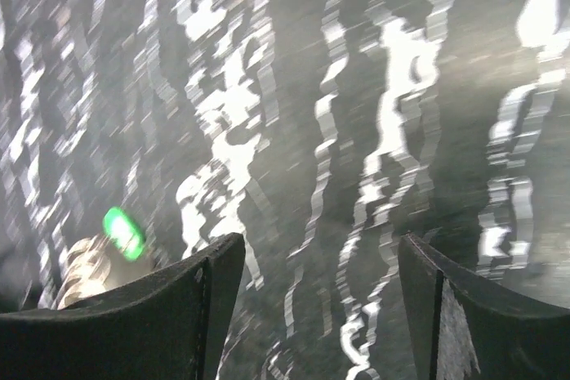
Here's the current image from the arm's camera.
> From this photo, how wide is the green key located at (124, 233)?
2.3 centimeters
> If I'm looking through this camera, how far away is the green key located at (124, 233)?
28.2 centimeters
